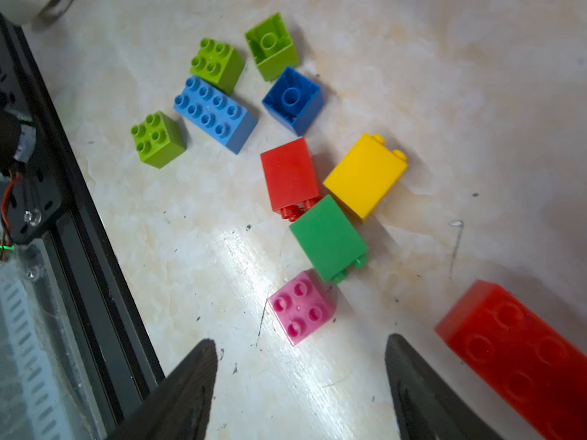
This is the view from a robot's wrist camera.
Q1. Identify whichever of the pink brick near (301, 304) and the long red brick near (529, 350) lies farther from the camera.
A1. The pink brick is deeper.

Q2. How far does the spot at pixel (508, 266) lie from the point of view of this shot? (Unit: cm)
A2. Depth: 14.5 centimeters.

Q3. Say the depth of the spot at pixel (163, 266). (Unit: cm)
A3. 21.4 centimeters.

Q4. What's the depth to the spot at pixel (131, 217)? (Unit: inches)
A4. I'd say 9.0 inches.

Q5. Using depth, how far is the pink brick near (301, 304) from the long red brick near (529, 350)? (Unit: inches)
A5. It's about 4.2 inches.

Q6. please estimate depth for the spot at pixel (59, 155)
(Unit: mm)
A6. About 264 millimeters.

